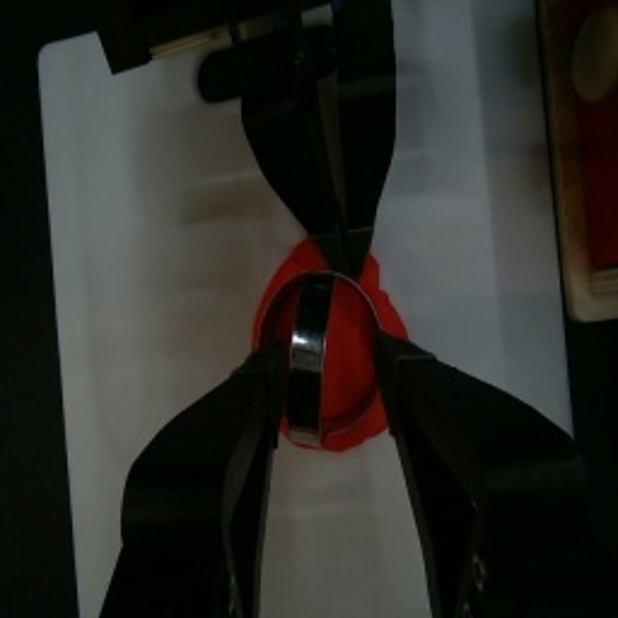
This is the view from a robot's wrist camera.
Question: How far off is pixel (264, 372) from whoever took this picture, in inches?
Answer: 4.4 inches

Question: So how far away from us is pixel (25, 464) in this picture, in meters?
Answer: 0.229 meters

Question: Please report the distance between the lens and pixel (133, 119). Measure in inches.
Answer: 8.7 inches

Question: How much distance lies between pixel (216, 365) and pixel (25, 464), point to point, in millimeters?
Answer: 131 millimeters

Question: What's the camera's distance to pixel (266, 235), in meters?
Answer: 0.210 meters

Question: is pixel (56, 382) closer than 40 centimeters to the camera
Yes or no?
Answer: Yes

